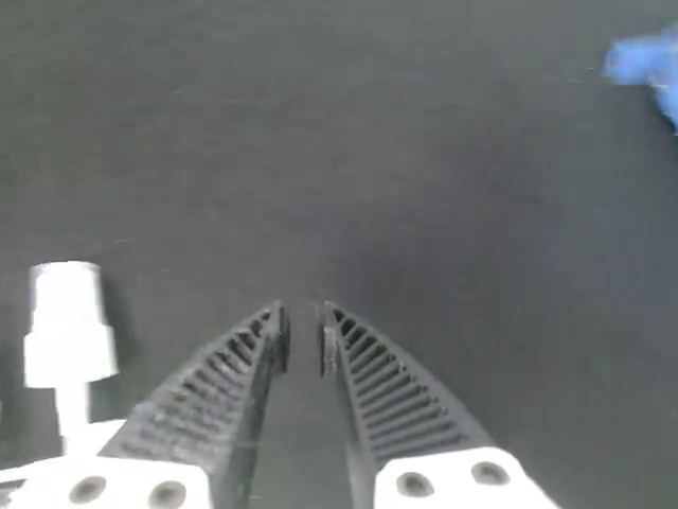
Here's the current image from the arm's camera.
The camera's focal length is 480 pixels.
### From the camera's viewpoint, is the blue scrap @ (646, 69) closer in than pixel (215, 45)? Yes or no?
no

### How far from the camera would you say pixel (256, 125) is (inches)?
8.3

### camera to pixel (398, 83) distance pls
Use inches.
8.9

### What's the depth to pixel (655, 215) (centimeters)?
22.9

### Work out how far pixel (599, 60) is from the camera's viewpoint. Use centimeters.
24.6

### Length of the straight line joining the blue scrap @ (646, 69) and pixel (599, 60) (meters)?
0.027

